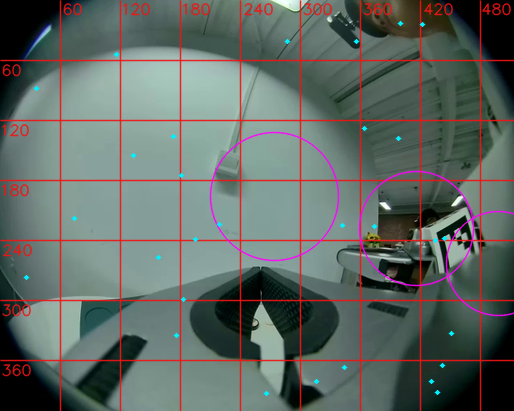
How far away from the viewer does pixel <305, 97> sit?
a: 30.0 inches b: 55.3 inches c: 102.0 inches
a

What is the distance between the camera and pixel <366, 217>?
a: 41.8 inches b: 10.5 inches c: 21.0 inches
a

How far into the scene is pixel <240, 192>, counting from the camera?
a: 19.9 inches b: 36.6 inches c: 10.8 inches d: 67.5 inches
a

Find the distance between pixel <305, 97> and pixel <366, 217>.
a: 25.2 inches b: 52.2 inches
b

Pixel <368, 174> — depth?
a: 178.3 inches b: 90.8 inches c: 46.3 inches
c

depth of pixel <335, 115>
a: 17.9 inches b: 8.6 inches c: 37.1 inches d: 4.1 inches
c

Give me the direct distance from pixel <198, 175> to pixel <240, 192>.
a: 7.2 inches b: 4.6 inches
a

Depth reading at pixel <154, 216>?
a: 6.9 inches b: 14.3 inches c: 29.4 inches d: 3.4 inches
b

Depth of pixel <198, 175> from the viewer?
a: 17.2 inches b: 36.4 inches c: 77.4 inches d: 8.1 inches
a

